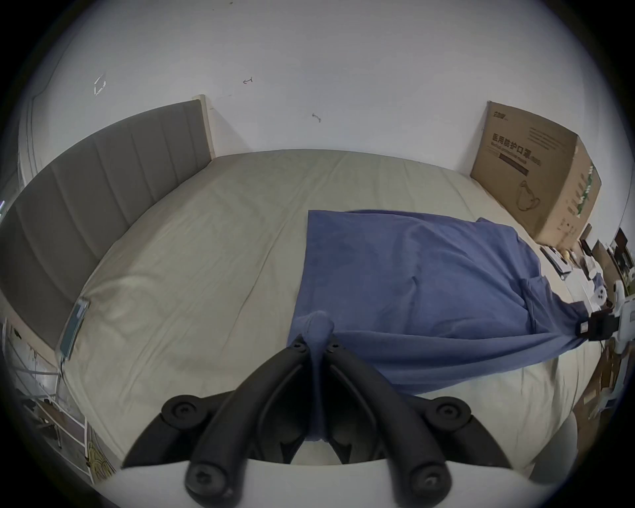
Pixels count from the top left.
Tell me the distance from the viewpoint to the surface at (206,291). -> The surface at (206,291) sits 254mm from the camera.
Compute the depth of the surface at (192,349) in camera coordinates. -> The distance from the camera to the surface at (192,349) is 188mm.
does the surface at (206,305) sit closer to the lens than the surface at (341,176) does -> Yes.
